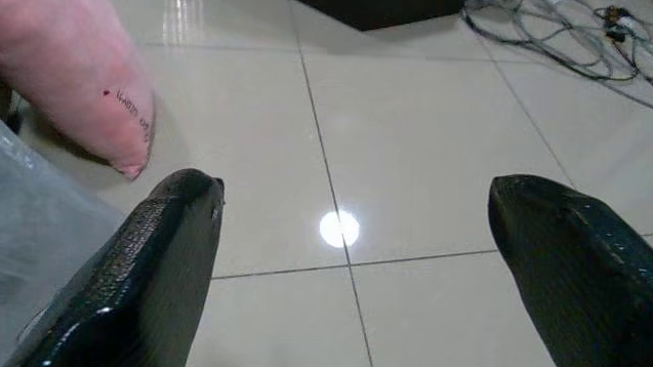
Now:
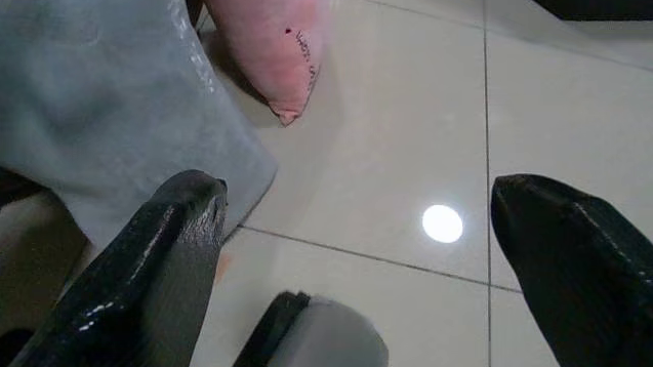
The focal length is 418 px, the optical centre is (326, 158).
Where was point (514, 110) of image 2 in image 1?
[339, 114]
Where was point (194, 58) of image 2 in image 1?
[0, 142]
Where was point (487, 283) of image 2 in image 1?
[347, 265]
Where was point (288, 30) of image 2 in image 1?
[106, 92]
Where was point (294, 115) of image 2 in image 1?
[139, 168]
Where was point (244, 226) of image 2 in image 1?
hidden
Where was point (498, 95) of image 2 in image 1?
[324, 105]
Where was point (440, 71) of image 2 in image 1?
[270, 96]
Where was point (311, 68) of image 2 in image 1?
[141, 121]
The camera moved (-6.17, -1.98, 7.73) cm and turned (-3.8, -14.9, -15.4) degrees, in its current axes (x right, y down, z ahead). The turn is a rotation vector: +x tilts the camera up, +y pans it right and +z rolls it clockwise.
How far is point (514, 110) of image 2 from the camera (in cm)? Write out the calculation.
Match in image 1: (339, 114)
Lens distortion: small
Corrected for the turn = (339, 114) rotated by (3.8, 14.9, 15.4) degrees = (467, 104)
Shift in x = 467 - 514 = -47 px
Pixels from centre = 467 - 326 = 141 px
Depth = (focal length * move right - pixels from centre * move ahead) / shift = (418 * (-6.17) - 141 * 7.73) / (-47) = (-2579.06 - 1089.93) / (-47) = -3668.99 / (-47) = 78.1 cm
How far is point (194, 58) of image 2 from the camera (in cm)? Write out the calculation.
Match in image 1: (0, 142)
Lens distortion: small
Corrected for the turn = (0, 142) rotated by (3.8, 14.9, 15.4) degrees = (161, 57)
Shift in x = 161 - 194 = -33 px
Pixels from centre = 161 - 326 = -165 px
Depth = (focal length * move right - pixels from centre * move ahead) / shift = (418 * (-6.17) - (-165) * 7.73) / (-33) = (-2579.06 - (-1275.45)) / (-33) = -1303.61 / (-33) = 39.5 cm
